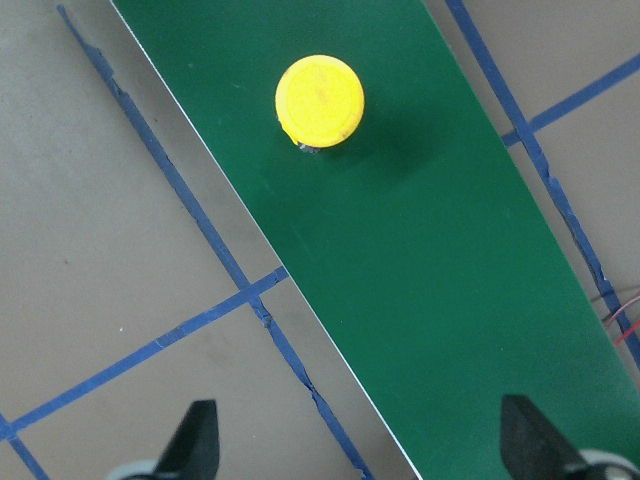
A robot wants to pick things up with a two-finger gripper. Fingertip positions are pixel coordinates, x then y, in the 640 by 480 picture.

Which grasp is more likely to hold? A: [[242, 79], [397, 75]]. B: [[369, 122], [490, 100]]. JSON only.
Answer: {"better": "A", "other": "finger_hits_object"}

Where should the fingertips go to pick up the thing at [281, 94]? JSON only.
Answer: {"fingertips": [[261, 119], [379, 97]]}

